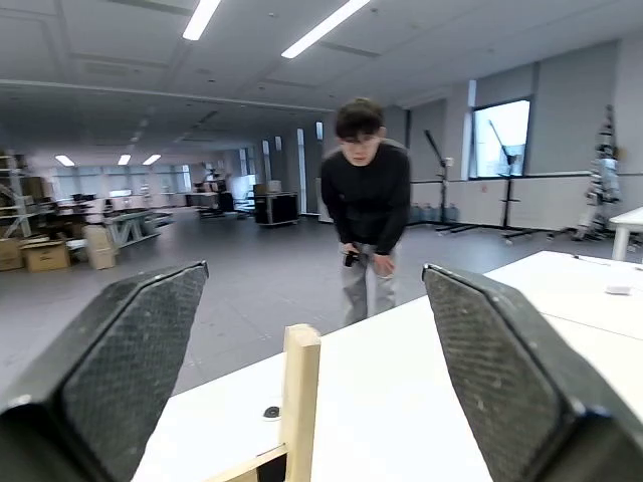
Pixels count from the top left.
Q1. Camera distance of the spot at pixel [341, 123]?
A1. 106.8 cm

Q2. which one closer to camera, the spot at pixel [482, 309] or the spot at pixel [379, 353]?
A2. the spot at pixel [482, 309]

Q3. Can you estimate how far the spot at pixel [379, 353] is from the spot at pixel [482, 309]?
A3. 59.7 cm

Q4. The spot at pixel [573, 267]: how much farther than the spot at pixel [394, 411]?
A4. 59.1 cm

Q5. Looking at this photo, what's the depth of the spot at pixel [105, 348]?
A5. 5.4 cm

Q6. how far away is the spot at pixel [105, 348] from the spot at pixel [341, 123]
A6. 113.1 cm

